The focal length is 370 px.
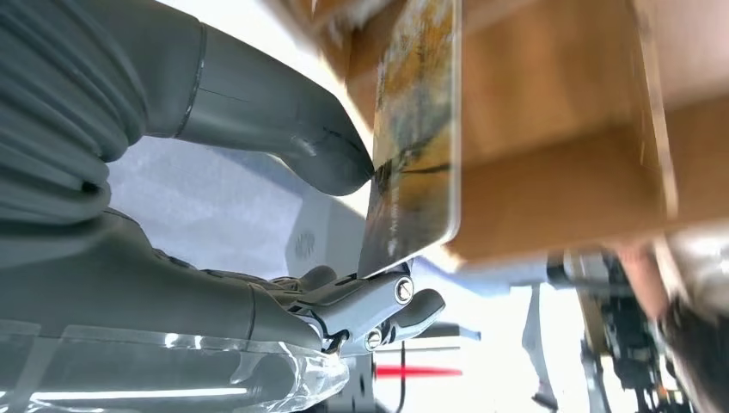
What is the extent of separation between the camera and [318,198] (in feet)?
4.117

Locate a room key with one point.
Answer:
[413, 138]

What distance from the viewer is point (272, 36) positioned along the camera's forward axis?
20.7 centimetres

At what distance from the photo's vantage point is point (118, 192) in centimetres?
196.9

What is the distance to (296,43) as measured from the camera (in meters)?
0.213

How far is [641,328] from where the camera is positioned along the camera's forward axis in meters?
1.568
